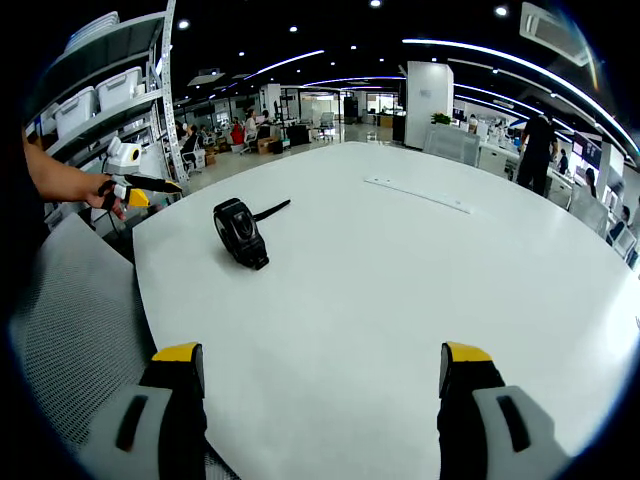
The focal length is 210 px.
Does the tape measure located at column 237, row 231 fall at a range of less than 0.5 m from the camera?
A. No
B. Yes
=> B. Yes
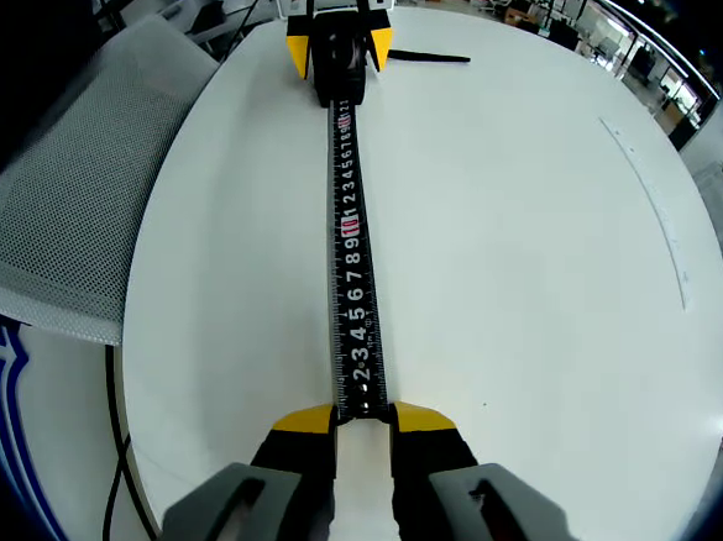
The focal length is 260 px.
Does the blade located at column 349, row 247 fall at a range of less than 0.2 m from the camera?
A. Yes
B. No
=> A. Yes
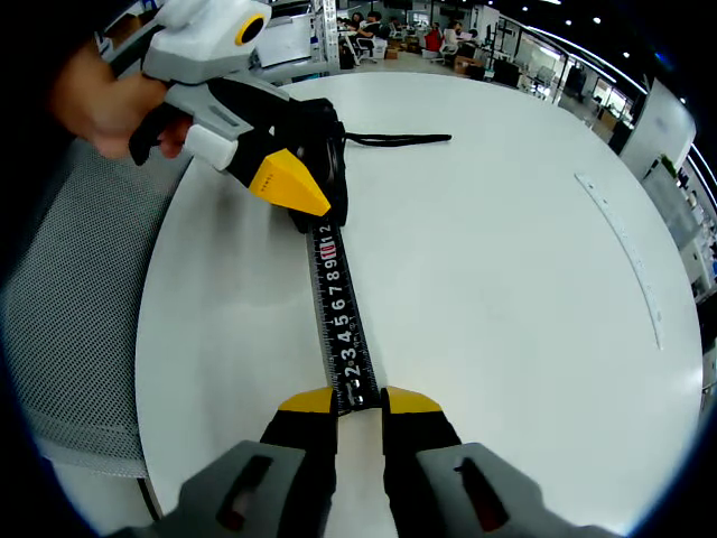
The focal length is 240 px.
Does the yellow-edged blade located at column 334, row 294 fall at a range of less than 0.07 m from the camera?
A. No
B. Yes
=> A. No
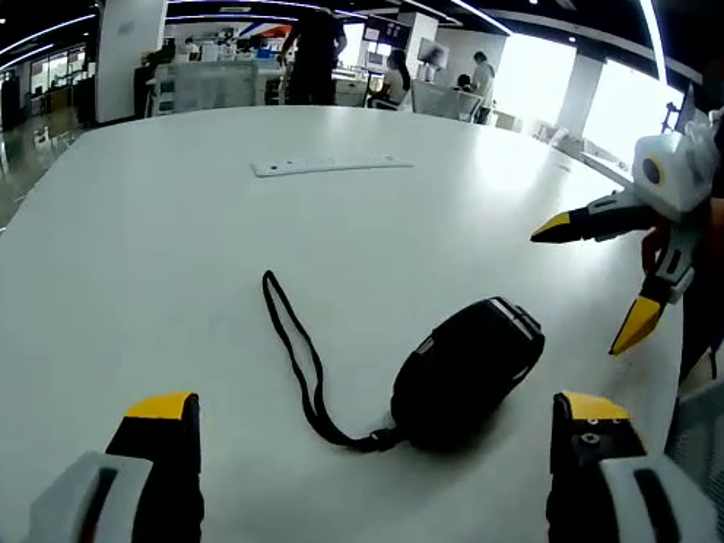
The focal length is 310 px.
Does the tape measure located at column 467, row 365 fall at a range of less than 0.05 m from the camera?
A. Yes
B. No
=> B. No
